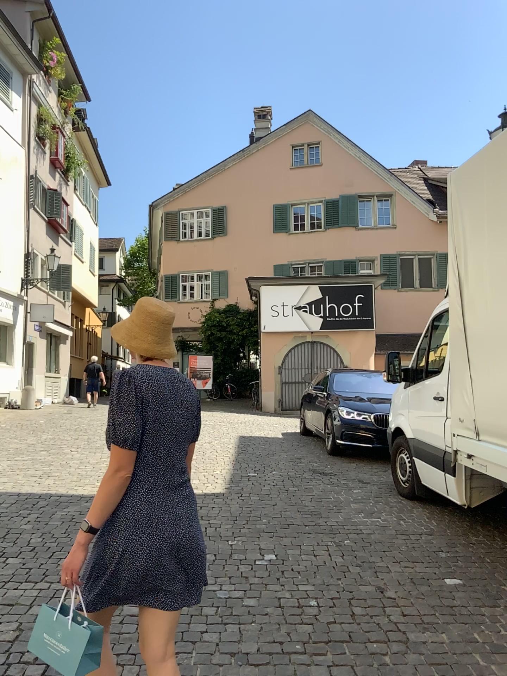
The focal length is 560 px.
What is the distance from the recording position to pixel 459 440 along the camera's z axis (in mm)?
4539

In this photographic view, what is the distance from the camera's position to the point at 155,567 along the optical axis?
189 cm

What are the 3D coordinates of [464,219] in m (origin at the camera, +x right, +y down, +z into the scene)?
(1.65, -0.92, 4.43)

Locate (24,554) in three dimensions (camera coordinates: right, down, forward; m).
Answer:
(-1.62, 1.54, 3.97)

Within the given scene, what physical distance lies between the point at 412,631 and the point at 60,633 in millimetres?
2211

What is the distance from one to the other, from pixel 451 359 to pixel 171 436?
10.8 ft

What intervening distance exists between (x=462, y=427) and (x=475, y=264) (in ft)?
4.27

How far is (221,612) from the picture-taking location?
134 inches

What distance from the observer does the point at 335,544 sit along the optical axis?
455 cm

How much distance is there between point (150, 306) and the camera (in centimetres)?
204

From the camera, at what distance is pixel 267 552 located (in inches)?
172

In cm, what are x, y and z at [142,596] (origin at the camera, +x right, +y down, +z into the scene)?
(-38, 90, 194)

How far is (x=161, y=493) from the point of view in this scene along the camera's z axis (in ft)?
6.33

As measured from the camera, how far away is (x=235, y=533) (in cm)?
474

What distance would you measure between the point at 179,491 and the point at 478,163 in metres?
3.60

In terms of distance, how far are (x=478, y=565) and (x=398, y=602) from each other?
98cm

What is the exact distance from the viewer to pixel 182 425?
204 cm
